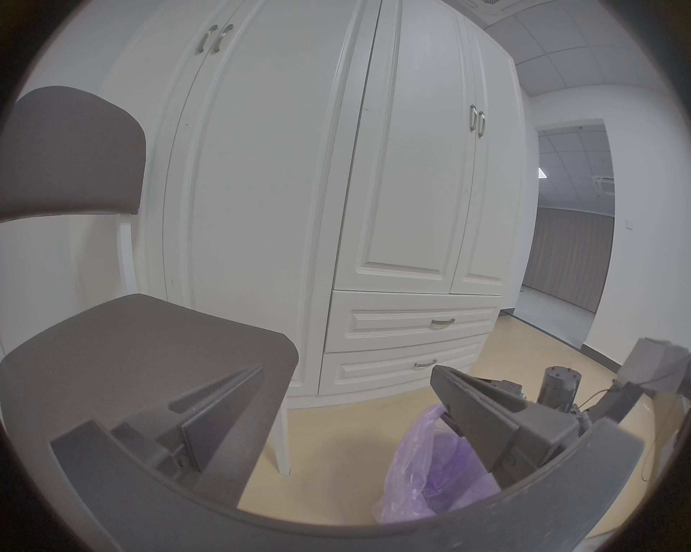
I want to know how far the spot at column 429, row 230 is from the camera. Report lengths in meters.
The camera depth at the spot at column 429, row 230 is 0.482 m.

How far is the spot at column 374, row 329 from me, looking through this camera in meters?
The camera sees the spot at column 374, row 329 at a depth of 0.512 m.

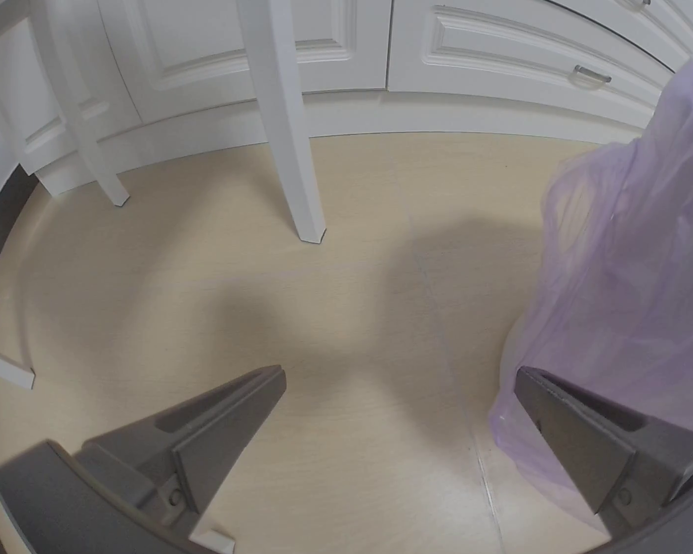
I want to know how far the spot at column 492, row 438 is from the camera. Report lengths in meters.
The camera depth at the spot at column 492, row 438 is 0.187 m.

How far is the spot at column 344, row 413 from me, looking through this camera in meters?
The camera sees the spot at column 344, row 413 at a depth of 0.214 m.

